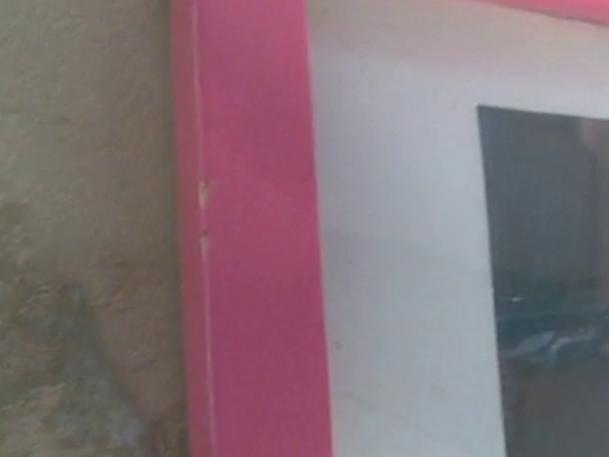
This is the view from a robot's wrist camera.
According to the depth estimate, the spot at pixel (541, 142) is 17.9 cm from the camera.
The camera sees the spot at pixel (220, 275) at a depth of 12.6 cm.
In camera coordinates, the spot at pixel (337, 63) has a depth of 16.5 cm.
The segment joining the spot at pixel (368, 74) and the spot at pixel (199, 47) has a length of 4.7 cm.
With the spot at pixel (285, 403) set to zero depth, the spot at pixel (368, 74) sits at 4.1 cm.
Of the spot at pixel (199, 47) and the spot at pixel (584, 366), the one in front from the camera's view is the spot at pixel (199, 47).
